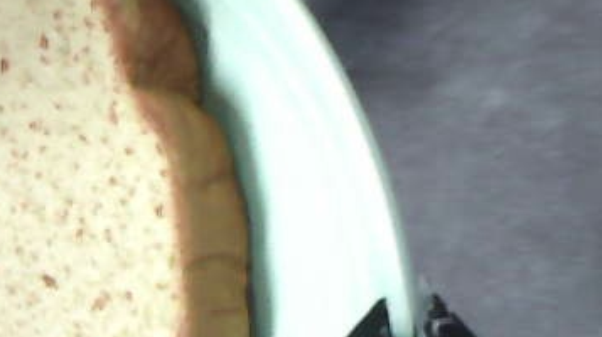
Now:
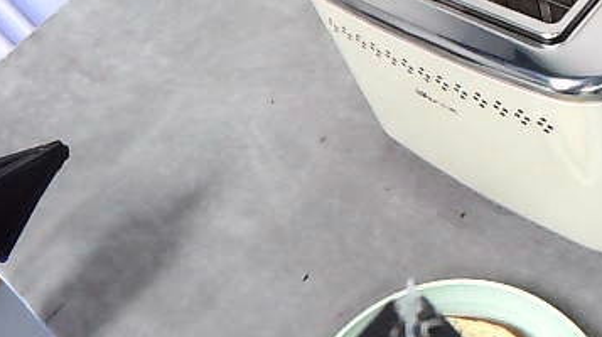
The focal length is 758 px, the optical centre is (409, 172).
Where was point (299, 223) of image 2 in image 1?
out of view
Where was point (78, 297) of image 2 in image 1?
out of view
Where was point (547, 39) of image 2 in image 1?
out of view
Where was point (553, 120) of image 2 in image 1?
out of view
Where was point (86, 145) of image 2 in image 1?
out of view
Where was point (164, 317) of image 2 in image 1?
out of view
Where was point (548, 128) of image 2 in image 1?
out of view
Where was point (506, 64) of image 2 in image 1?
out of view
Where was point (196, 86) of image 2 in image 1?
out of view
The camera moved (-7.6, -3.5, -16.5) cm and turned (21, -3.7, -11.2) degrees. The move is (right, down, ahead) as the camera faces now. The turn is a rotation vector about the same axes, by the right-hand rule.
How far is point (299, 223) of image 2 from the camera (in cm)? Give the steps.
In image 1: out of view, so can't triangulate
Estimated depth ~ 58.1 cm
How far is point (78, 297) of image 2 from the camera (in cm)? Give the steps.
In image 1: out of view, so can't triangulate
Estimated depth ~ 60.3 cm
